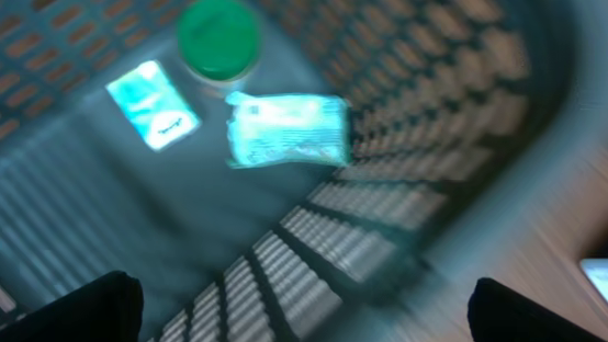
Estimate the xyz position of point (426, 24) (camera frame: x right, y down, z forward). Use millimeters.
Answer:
(80, -96, 232)

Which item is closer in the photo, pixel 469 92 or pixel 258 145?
pixel 469 92

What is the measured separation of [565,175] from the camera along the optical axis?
0.145 meters

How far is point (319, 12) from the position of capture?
310mm

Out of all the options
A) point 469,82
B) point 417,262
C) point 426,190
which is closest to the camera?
point 417,262

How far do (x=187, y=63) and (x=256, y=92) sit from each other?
0.296ft

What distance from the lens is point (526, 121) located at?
0.172 meters

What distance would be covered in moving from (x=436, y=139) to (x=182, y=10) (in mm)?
272

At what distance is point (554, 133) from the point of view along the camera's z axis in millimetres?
151

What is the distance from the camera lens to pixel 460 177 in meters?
0.175

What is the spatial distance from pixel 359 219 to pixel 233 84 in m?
0.185

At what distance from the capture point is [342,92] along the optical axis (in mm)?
369

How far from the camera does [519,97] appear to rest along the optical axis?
0.185 meters

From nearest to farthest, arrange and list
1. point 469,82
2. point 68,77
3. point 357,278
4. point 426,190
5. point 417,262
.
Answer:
1. point 417,262
2. point 357,278
3. point 426,190
4. point 469,82
5. point 68,77

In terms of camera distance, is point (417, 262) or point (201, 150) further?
point (201, 150)

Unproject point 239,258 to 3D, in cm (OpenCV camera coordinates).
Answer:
(-6.5, 8.8, 35.8)

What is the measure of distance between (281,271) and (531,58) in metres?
0.193

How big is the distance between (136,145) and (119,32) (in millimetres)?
106

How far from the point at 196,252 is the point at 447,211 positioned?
10.71 inches

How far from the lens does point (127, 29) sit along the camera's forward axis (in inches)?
12.55

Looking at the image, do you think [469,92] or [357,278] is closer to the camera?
[357,278]

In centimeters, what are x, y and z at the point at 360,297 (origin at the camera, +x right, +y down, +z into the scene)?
(2.3, 5.2, 14.8)

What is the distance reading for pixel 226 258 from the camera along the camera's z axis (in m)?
0.361
